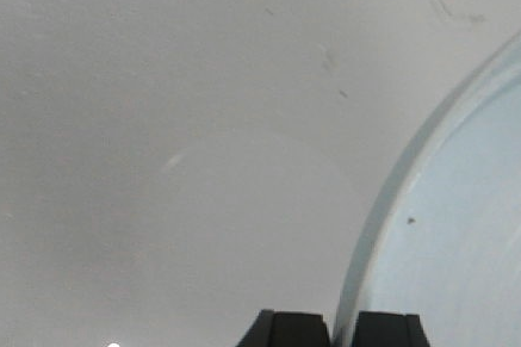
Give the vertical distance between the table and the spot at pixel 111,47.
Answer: approximately 0.0 centimetres
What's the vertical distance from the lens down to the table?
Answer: approximately 25.8 centimetres
